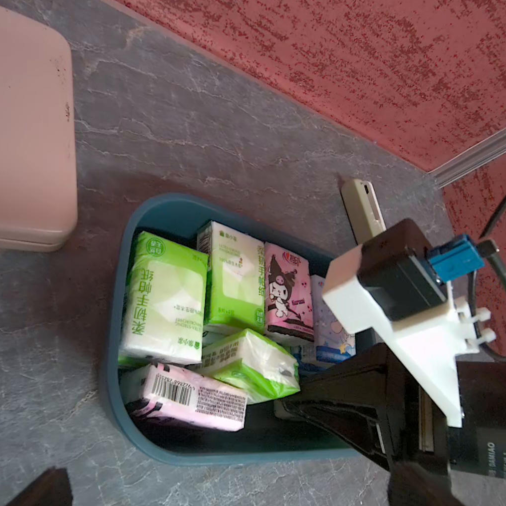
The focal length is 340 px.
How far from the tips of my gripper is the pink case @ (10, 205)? about 199 mm
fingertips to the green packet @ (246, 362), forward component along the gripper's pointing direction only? about 108 mm
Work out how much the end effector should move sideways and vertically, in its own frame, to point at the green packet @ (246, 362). right: 10 mm, down: 44 mm
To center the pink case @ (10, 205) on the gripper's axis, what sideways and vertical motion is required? left: 134 mm, up: 40 mm
